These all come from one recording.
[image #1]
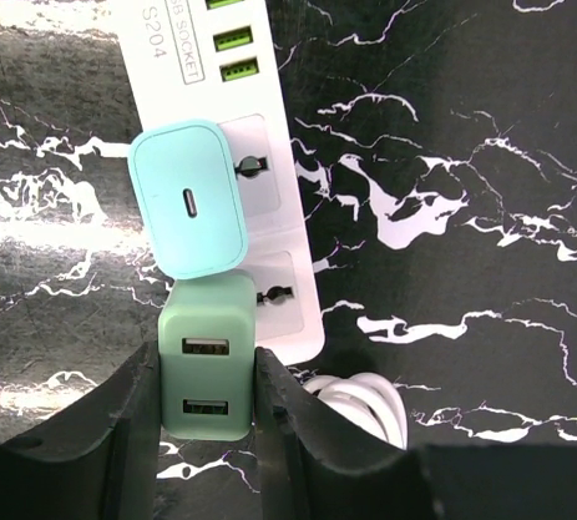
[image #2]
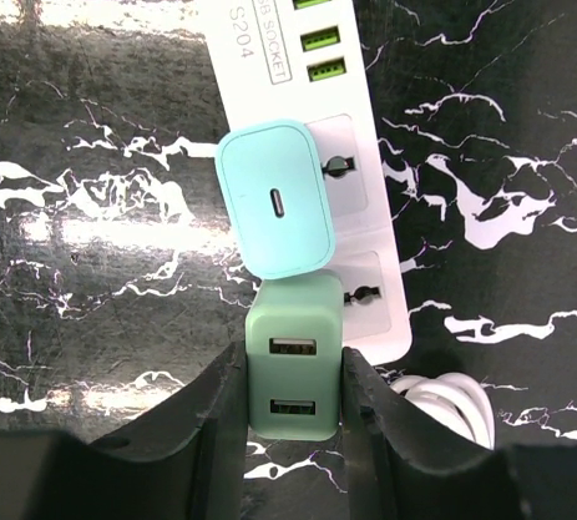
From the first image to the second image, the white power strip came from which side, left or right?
Left

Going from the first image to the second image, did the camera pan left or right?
Left

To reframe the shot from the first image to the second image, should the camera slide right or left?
Left

